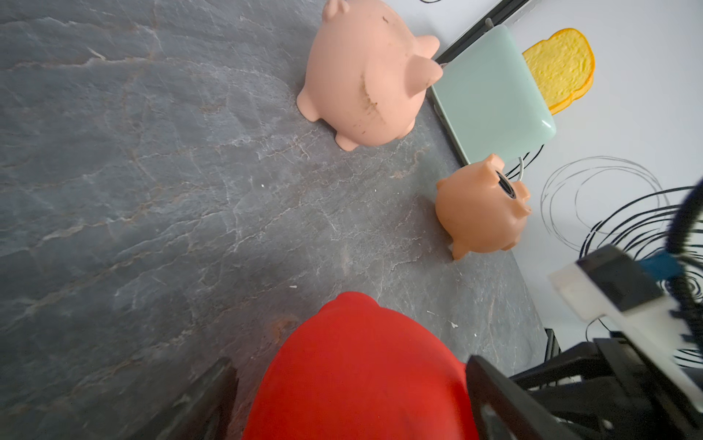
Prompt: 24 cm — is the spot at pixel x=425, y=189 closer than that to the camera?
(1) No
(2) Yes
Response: (1) No

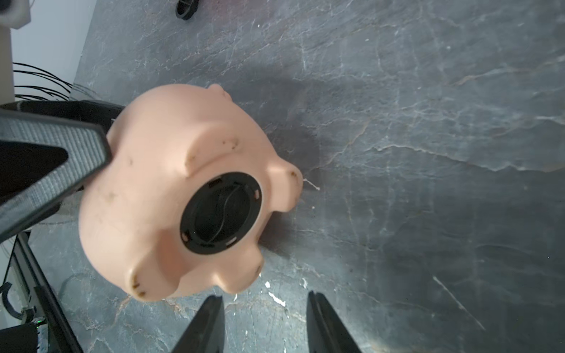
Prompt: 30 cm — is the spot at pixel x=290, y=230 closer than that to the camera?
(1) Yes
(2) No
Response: (1) Yes

